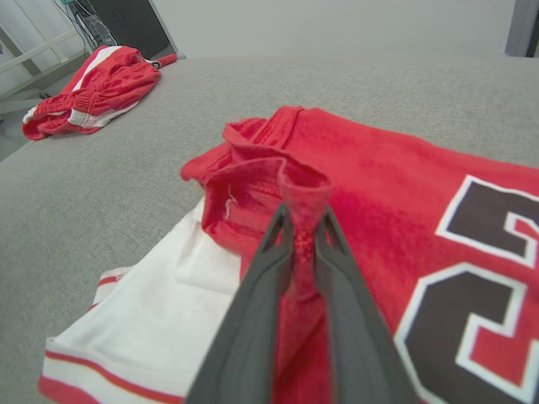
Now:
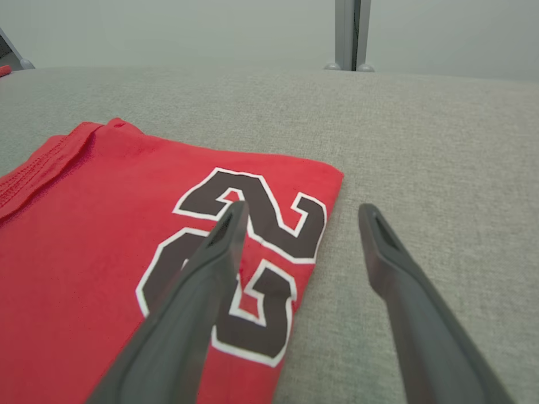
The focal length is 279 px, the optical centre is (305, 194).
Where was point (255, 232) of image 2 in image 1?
out of view
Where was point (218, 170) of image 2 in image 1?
[472, 181]
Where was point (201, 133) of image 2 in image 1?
[395, 130]
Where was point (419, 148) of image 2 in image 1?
out of view
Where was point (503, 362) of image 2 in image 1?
out of view
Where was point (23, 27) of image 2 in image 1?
[182, 23]
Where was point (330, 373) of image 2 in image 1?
out of view
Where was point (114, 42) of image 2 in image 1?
[257, 36]
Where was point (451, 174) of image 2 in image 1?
out of view
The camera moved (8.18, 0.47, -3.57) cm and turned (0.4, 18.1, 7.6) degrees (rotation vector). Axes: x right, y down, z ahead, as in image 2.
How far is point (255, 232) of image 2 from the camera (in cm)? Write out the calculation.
In image 1: out of view, so can't triangulate
Depth by eye ≈ 13.1 cm
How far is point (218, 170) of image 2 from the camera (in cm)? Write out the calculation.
In image 1: (472, 181)
Lens distortion: small
Without the rotation = (472, 181) rotated by (-0.4, -18.1, -7.6) degrees = (366, 170)
Parallax in x = 366 - 218 = 148 px
Pixels from centre = 366 - 305 = 61 px
Depth = (focal length * move right - pixels from centre * move ahead) / parallax = (279 * 8.18 - 61 * (-3.57)) / 148 = (2282.22 - (-217.77)) / 148 = 2499.99 / 148 = 16.9 cm
